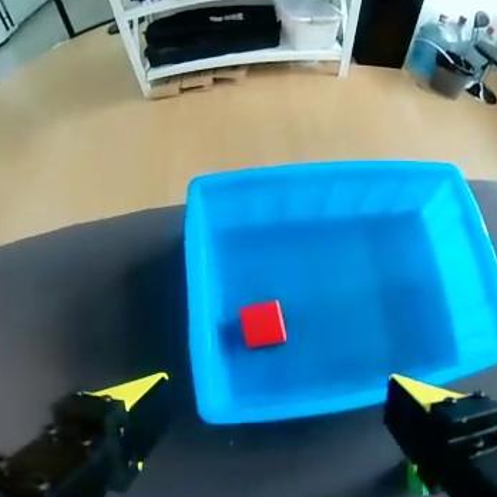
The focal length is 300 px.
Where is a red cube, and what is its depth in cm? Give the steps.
Pixel: (261, 319)
Edges: (258, 303), (267, 345)
Size in pixels = √((267 − 258)² + (345 − 303)²) = 43 px
Physical size ≈ 3.0 cm
Depth = focal length × physical size ÷ size in pixels = 300 × 3.0 ÷ 43 = 20.9 cm
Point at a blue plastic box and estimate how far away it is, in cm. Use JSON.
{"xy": [372, 252], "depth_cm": 26.4}
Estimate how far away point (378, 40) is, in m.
1.277
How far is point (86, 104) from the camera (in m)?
1.364
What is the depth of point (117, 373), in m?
0.229
